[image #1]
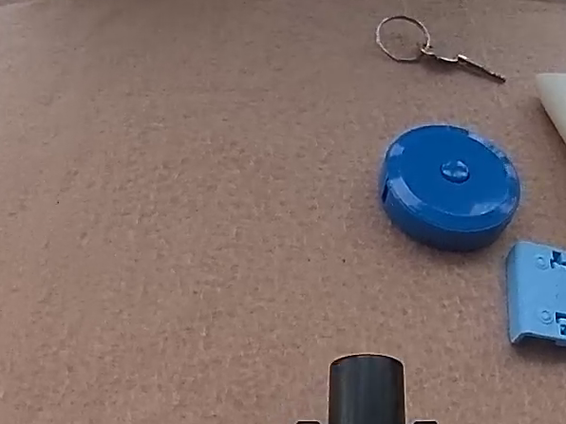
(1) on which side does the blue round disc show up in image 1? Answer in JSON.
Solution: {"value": "right"}
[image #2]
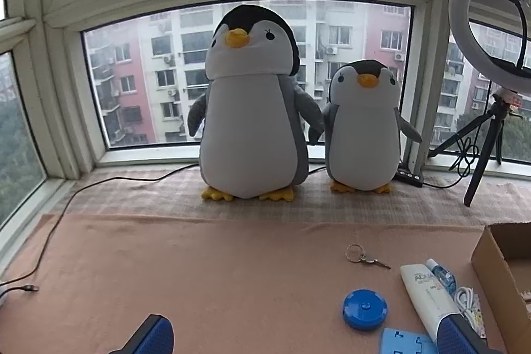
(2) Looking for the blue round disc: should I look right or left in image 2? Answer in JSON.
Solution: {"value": "right"}
